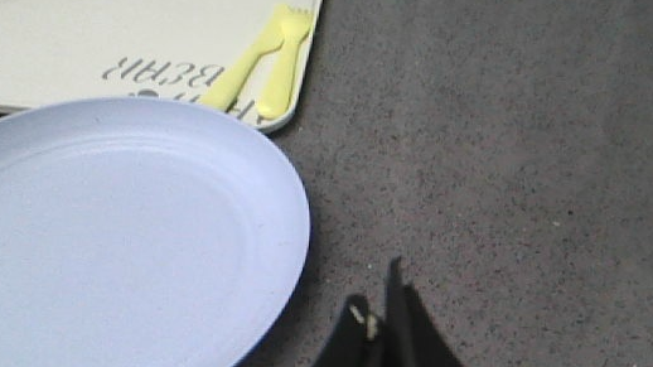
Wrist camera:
Where's the plate seen at (140, 226) relative to the claw, left or right?
A: right B: left
B
In this picture, how far from the camera is the plate seen at (140, 226)?
A: 360 mm B: 751 mm C: 520 mm D: 1085 mm
A
